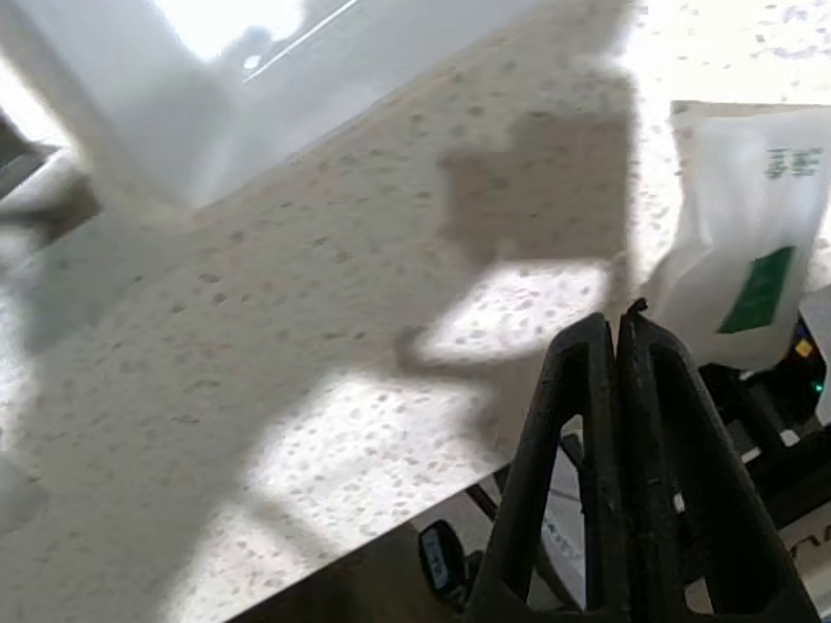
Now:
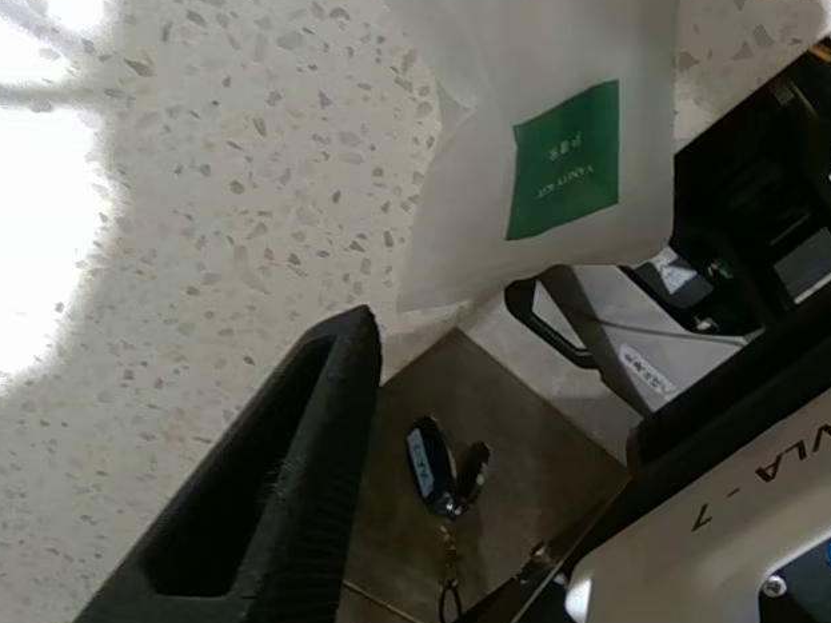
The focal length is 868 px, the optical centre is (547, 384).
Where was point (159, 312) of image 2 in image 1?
[430, 352]
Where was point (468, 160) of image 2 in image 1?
[711, 277]
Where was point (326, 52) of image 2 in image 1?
[617, 197]
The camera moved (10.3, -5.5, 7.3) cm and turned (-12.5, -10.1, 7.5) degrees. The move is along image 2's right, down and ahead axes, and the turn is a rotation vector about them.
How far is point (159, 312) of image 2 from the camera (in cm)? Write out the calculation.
In image 1: (430, 352)
Lens distortion: small
With the camera's turn undone = (430, 352) rotated by (12.5, 10.1, -7.5) degrees = (567, 165)
Parallax in x = 567 - 159 = 408 px
Pixels from centre = 567 - 547 = 20 px
Depth = (focal length · move right - pixels from centre · move ahead) / parallax = (868 · 10.3 - 20 · 7.3) / 408 = (8940.4 - 146) / 408 = 8794.4 / 408 = 21.6 cm
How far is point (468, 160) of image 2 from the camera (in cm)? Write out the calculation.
In image 1: (711, 277)
Lens distortion: small
With the camera's turn undone = (711, 277) rotated by (12.5, 10.1, -7.5) degrees = (861, 31)
Parallax in x = 861 - 468 = 393 px
Pixels from centre = 861 - 547 = 314 px
Depth = (focal length · move right - pixels from centre · move ahead) / parallax = (868 · 10.3 - 314 · 7.3) / 393 = (8940.4 - 2292.2) / 393 = 6648.2 / 393 = 16.9 cm
